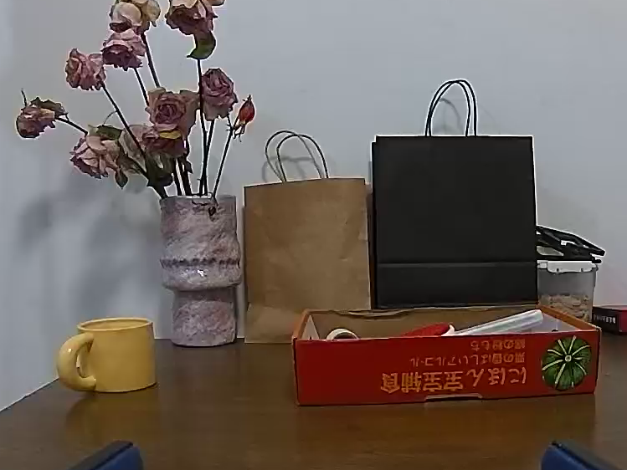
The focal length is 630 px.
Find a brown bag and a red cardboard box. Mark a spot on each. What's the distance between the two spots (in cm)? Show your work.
Brown bag: pixel (307, 256), depth ≈ 101.3 cm
Red cardboard box: pixel (382, 369), depth ≈ 63.7 cm
Gap in the image plane ≈ 16.9 cm
Depth gap = 101.3 - 63.7 = 37.6 cm
Total distance = √(gap in the image plane² + depth gap²) = √(16.9² + 37.6²) = 41.2 cm
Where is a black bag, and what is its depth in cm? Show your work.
Pixel: (452, 202)
Edges: (372, 196), (534, 190)
Apparent size = √((534 - 372)² + (196 - 190)²) = 162 px
Real size ≈ 25.8 cm
Distance from the camera = focal length · real size / apparent size = 630 · 25.8 / 162 = 100.3 cm
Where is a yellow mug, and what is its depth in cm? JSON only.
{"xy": [107, 358], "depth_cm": 69.2}
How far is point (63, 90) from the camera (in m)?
1.058
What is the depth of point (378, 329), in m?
0.861
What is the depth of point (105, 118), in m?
1.057
